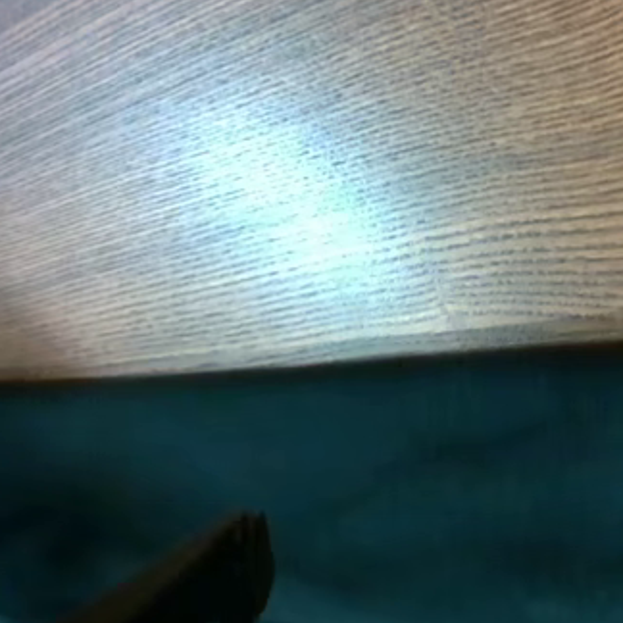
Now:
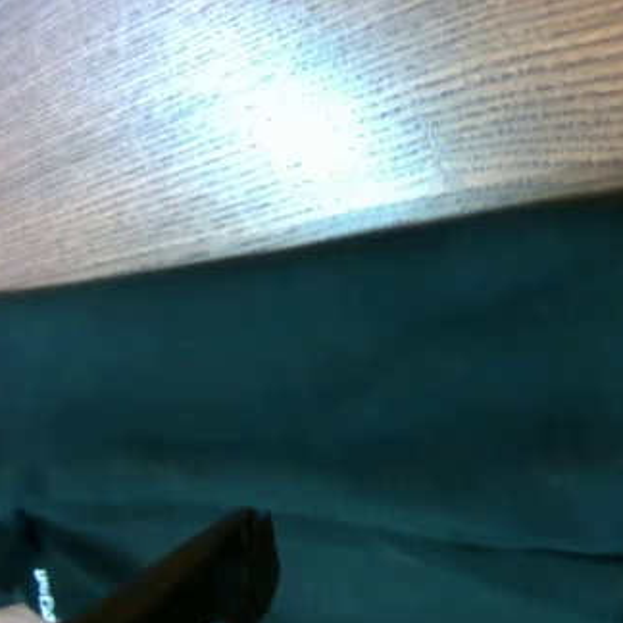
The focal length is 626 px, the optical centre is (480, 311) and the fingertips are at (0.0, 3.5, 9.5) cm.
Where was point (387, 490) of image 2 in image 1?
[376, 605]
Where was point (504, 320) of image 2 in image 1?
[496, 452]
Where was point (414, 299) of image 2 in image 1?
[413, 425]
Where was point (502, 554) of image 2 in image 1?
out of view
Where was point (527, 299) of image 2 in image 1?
[518, 434]
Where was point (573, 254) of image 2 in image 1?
[562, 398]
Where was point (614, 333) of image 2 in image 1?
[597, 473]
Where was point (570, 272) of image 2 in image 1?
[558, 413]
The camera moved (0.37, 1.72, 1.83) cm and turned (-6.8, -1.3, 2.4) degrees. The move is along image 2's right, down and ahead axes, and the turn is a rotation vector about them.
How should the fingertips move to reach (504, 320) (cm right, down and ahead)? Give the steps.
In image 1: (496, 452)
Lens distortion: small
Corrected for the turn = (496, 452) rotated by (6.8, 1.3, -2.4) degrees = (514, 375)
Parallax in y = 375 − 320 = 55 px
Pixels from centre = 375 − 311 = 64 px
Depth = (focal length × move down − pixels from centre × move ahead) ÷ parallax = (626 × 1.72 − 64 × 1.83) ÷ 55 = (1076.72 − 117.12) ÷ 55 = 959.6 ÷ 55 = 17.4 cm
Right of the camera = (x − centre x) × depth ÷ focal length = (504 − 480) × 17.4 ÷ 626 = 0.7 cm
Down from the camera = (y − centre y) × depth ÷ focal length = (320 − 311) × 17.4 ÷ 626 = 0.3 cm
From the fingertips = (right, down, depth) − fingertips = (0.7, 0.3, 17.4) − (0.0, 3.5, 9.5) = (0.7, -3.2, 7.9) cm
If I closed now, would that point be between the fingertips? no
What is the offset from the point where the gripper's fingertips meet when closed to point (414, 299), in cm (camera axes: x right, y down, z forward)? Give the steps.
In image 1: (413, 425)
Lens distortion: small
Corrected for the turn = (413, 425) rotated by (6.8, 1.3, -2.4) degrees = (431, 352)
Parallax in y = 352 − 299 = 53 px
Pixels from centre = 352 − 311 = 41 px
Depth = (focal length × move down − pixels from centre × move ahead) ÷ parallax = (626 × 1.72 − 41 × 1.83) ÷ 53 = (1076.72 − 75.03) ÷ 53 = 1001.69 ÷ 53 = 18.9 cm
Right of the camera = (x − centre x) × depth ÷ focal length = (414 − 480) × 18.9 ÷ 626 = -2.0 cm
Down from the camera = (y − centre y) × depth ÷ focal length = (299 − 311) × 18.9 ÷ 626 = -0.4 cm
From the fingertips = (right, down, depth) − fingertips = (-2.0, -0.4, 18.9) − (0.0, 3.5, 9.5) = (-2.0, -3.9, 9.4) cm
If I closed now, would that point be between the fingertips? no
